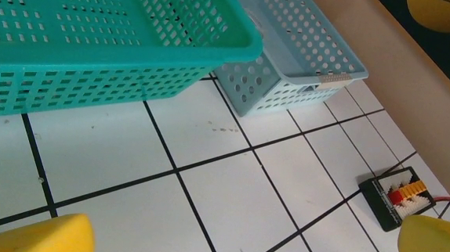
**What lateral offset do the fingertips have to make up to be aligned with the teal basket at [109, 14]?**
14.7 cm to the left

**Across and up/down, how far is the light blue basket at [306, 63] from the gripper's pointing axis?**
10.3 cm to the right, 7.3 cm down

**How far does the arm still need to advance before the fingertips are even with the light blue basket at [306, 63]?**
roughly 42.7 cm

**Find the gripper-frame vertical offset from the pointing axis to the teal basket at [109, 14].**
2.3 cm up

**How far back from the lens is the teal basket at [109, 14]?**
roughly 33.9 cm

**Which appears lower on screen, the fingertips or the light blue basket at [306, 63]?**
the fingertips

